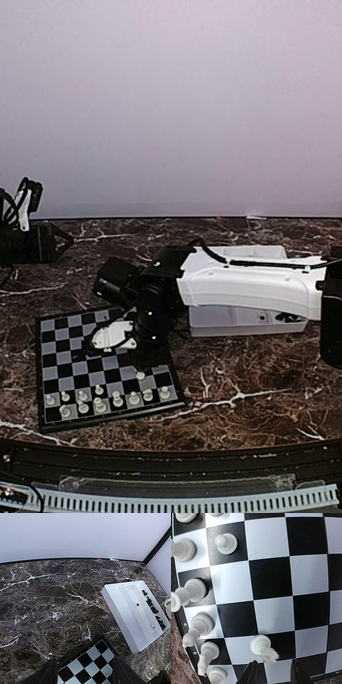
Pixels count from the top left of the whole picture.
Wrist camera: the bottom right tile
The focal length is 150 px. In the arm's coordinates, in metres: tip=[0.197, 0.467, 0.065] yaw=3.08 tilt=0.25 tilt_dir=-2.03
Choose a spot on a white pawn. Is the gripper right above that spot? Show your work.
White pawn: pixel (262, 647)
Going straight down, the gripper lands at: (271, 647)
Error right in the picture ≈ -0.008 m
Error up in the picture ≈ 0.003 m
Picture right, in the arm's axes = (cos(yaw), sin(yaw)) = (cos(3.08), sin(3.08)) = (-0.998, 0.062)
Picture up, in the arm's axes = (-sin(yaw), cos(yaw)) = (-0.062, -0.998)
Move = error right × picture right + error up × picture up = -0.008 × (-0.998, 0.062) + 0.003 × (-0.062, -0.998) = (0.008, -0.003) m
Goal = tip + move = (0.197, 0.467) + (0.008, -0.003) = (0.205, 0.464) m
Distance to move = √(0.008² + (-0.003)²) = 0.009 m
Lined up (within 0.02 m)? 0.009 < 0.02, so yes
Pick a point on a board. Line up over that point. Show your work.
Board: pixel (312, 577)
Going straight down, the gripper lands at: (271, 647)
Error right in the picture ≈ 0.033 m
Error up in the picture ≈ 0.059 m
Picture right, in the arm's axes = (cos(yaw), sin(yaw)) = (cos(3.08), sin(3.08)) = (-0.998, 0.062)
Picture up, in the arm's axes = (-sin(yaw), cos(yaw)) = (-0.062, -0.998)
Move = error right × picture right + error up × picture up = 0.033 × (-0.998, 0.062) + 0.059 × (-0.062, -0.998) = (-0.037, -0.057) m
Goal = tip + move = (0.197, 0.467) + (-0.037, -0.057) = (0.160, 0.410) m
Distance to move = √((-0.037)² + (-0.057)²) = 0.068 m
Lined up to begin with (within 0.02 m)? 0.068 ≥ 0.02, so no
